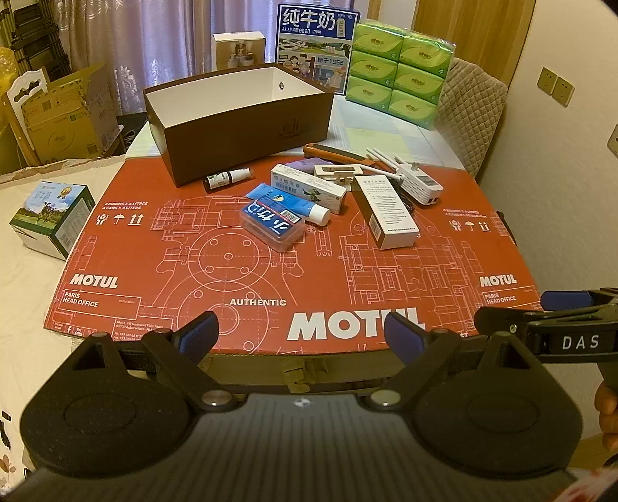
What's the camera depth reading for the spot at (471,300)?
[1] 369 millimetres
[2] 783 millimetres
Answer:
[1]
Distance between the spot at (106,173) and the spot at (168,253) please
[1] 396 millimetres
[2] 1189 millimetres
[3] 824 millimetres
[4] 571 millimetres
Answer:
[3]
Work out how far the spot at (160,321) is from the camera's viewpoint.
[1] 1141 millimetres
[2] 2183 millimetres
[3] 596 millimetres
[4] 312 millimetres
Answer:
[4]
